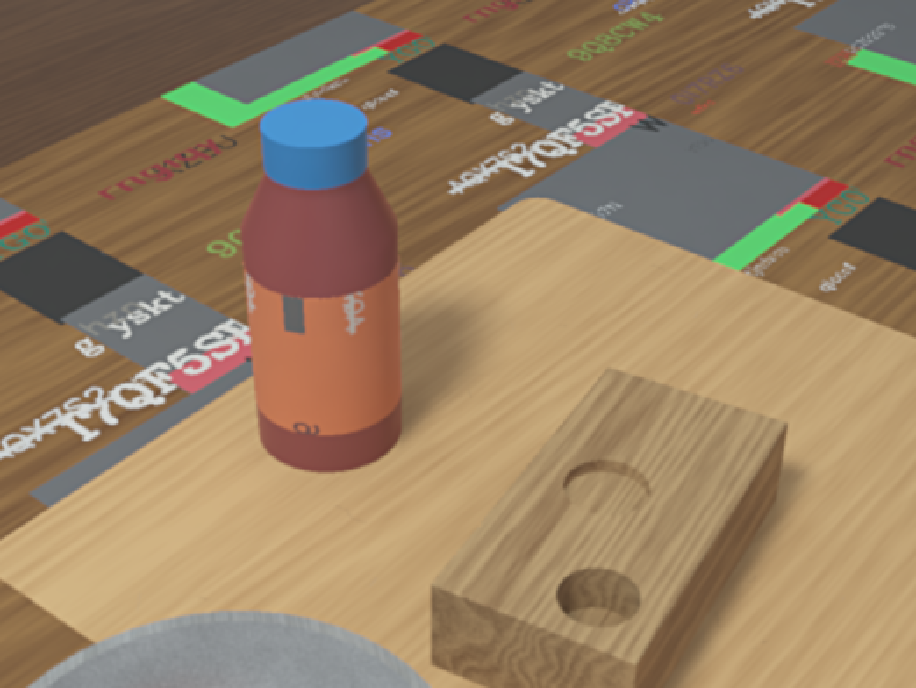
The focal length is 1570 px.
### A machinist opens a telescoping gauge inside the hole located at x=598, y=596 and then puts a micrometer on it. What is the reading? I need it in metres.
0.022 metres

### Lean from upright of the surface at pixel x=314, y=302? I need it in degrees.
1°

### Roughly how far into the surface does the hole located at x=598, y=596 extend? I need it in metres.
0.014 metres

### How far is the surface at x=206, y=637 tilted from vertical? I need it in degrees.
3°

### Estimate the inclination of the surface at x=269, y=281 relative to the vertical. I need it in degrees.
0°

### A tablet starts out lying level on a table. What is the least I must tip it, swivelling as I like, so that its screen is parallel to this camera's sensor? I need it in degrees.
55°

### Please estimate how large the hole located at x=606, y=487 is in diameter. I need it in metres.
0.024 metres

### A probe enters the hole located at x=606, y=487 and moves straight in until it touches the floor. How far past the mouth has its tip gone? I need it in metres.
0.004 metres

